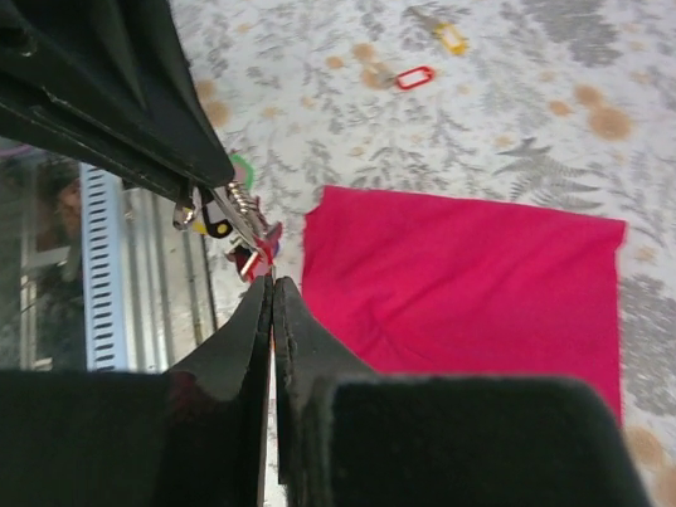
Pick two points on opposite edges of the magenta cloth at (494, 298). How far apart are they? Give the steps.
True size: about 29.4 cm
Endpoints: (305, 266), (617, 319)
Apparent size = sqrt((617 - 305)^2 + (319 - 266)^2) = 316 px
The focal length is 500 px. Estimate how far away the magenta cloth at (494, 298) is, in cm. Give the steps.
Distance = focal length * true size / apparent size = 500 * 29.4 / 316 = 46.5 cm
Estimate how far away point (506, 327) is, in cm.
45.6
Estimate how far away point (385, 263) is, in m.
0.484
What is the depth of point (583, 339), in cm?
44.6
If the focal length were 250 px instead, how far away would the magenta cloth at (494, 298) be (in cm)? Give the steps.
Distance = focal length * true size / apparent size = 250 * 29.4 / 316 = 23.3 cm
